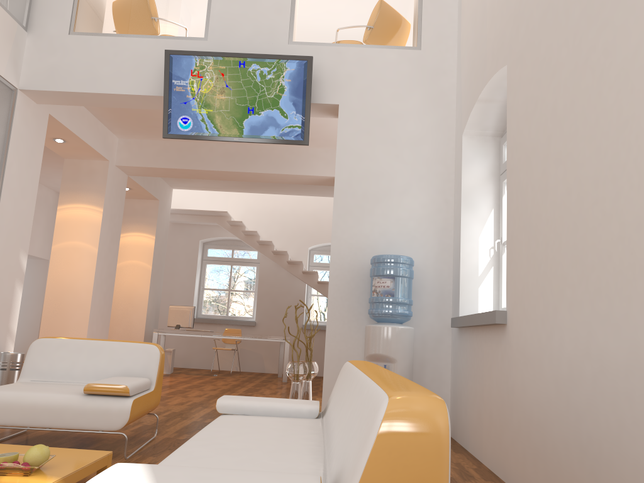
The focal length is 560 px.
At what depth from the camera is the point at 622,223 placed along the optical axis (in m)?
2.07

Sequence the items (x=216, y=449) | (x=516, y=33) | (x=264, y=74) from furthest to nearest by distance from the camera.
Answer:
(x=264, y=74) > (x=516, y=33) > (x=216, y=449)

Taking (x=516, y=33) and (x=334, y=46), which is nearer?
(x=516, y=33)

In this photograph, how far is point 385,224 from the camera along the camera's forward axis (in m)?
5.16

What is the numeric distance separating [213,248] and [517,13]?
9.35 metres

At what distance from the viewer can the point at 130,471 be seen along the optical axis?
4.44 feet

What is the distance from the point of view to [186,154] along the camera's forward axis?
7.90 m

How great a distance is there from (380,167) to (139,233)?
5.90 metres

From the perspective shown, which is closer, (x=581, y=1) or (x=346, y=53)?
(x=581, y=1)

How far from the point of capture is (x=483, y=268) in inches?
188

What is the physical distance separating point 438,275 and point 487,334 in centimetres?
130

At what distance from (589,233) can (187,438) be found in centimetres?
303

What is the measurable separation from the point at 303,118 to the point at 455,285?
207 cm

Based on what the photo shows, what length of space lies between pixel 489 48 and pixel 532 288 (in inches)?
82.1

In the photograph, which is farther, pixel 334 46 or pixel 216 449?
pixel 334 46

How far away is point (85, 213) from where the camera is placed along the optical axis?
7.57m

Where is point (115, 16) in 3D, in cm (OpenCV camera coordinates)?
(-208, -227, 561)

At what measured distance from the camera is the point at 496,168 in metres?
4.92

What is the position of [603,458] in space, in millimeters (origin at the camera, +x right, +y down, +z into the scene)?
(1067, 821, 2114)

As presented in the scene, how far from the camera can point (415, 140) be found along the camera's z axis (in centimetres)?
529

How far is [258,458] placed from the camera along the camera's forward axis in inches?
72.0

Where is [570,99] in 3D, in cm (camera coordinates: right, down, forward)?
(116, -67, 261)

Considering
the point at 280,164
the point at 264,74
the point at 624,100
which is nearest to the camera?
the point at 624,100
